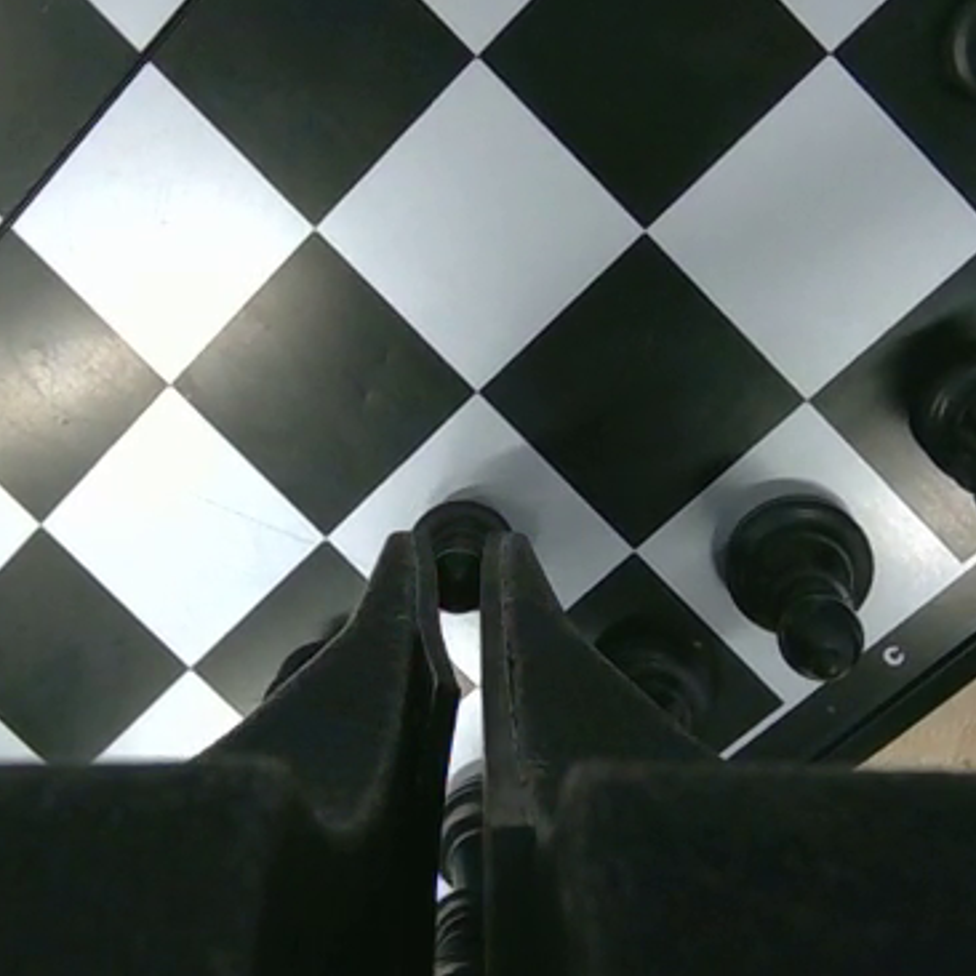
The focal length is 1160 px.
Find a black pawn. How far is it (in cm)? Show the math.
Position in the image: (796, 561)
Edges: (750, 513), (862, 638)
Size in the image = sqrt((862 - 750)**2 + (638 - 513)**2) = 168 px
True size ~ 2.2 cm
Distance = focal length * true size / size in the image = 1160 * 2.2 / 168 = 15.2 cm
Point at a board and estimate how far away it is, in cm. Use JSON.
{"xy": [126, 180], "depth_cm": 16.0}
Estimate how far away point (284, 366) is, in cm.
16.3
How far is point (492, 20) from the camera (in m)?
0.15
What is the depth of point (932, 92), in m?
0.14
